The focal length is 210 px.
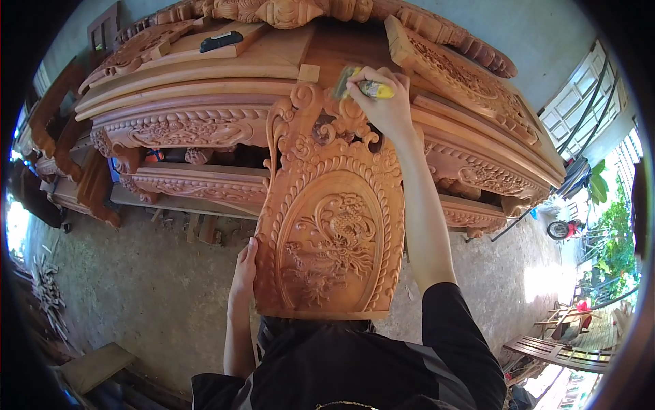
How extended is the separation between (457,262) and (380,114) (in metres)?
2.121

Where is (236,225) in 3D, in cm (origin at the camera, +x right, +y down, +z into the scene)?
(-76.3, 12.6, 161.2)

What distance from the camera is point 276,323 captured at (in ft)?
1.580

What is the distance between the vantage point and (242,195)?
89.6cm

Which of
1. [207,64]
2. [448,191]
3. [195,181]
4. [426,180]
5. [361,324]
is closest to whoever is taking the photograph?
[426,180]

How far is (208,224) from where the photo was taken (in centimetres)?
138.5

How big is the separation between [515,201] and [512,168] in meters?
0.414

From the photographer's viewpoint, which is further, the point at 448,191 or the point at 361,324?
the point at 448,191

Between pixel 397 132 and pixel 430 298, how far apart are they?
0.283m

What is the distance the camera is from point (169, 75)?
353 mm

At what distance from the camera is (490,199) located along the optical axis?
47.35 inches

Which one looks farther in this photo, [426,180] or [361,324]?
[361,324]

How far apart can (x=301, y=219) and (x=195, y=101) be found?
0.441 m

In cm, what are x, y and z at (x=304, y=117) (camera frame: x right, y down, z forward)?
(-5.0, -19.1, 40.1)

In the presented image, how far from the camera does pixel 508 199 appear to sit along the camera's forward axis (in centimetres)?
90.6

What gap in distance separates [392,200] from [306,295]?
316 mm

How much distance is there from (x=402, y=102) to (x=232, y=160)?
33.96 inches

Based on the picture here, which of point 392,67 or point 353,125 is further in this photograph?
point 392,67

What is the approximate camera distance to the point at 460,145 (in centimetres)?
54.5

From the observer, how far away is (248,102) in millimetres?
450

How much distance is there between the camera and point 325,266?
0.506 meters

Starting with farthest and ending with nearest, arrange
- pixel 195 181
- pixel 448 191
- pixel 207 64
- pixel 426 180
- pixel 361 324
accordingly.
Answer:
pixel 448 191 → pixel 195 181 → pixel 361 324 → pixel 207 64 → pixel 426 180

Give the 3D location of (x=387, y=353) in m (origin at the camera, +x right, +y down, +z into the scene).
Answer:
(0.101, 0.247, 0.289)
